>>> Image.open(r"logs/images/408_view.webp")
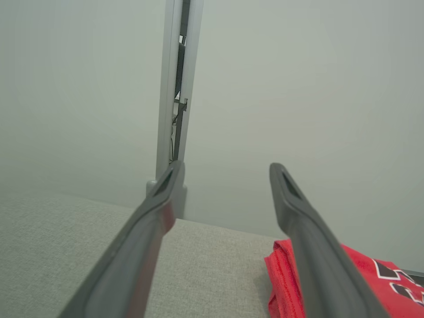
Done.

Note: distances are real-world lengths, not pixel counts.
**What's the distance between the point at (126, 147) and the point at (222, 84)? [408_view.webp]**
0.337 m

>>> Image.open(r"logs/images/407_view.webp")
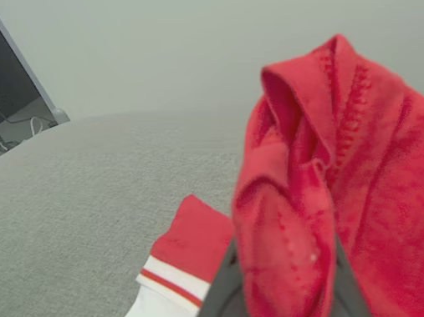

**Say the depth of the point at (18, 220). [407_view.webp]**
0.374 m

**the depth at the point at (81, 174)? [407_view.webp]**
0.420 m

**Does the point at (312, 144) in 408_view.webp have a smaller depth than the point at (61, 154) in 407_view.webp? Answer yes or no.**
no

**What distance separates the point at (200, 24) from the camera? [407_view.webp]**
0.810 m

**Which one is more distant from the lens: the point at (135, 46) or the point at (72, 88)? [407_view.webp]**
the point at (72, 88)

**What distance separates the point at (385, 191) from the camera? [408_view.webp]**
0.604 m

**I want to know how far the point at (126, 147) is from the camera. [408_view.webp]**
0.668 m

